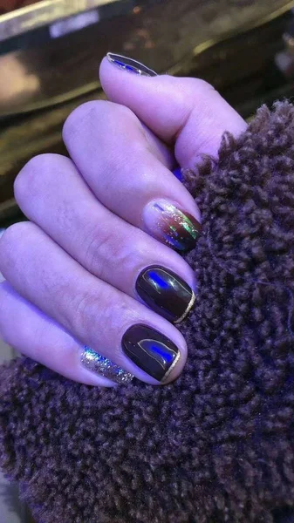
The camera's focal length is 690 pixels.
Operator: is the camera less than 20 centimetres away from the silver glitter nail at (104,366)
Reply YES or NO.
Robot: YES
Operator: is the camera less than 10 centimetres away from point (166,179)
Reply YES or NO.
Robot: NO
Operator: is the camera less than 8 centimetres away from the manicured nail at (165,293)
Reply YES or NO.
Robot: NO
Operator: is the camera less than 13 centimetres away from point (67,176)
Reply YES or NO.
Robot: NO
Operator: is the camera less than 30 centimetres away from point (78,153)
Reply YES or NO.
Robot: YES
Operator: is the camera less than 6 centimetres away from point (239,189)
Reply YES or NO.
Robot: NO
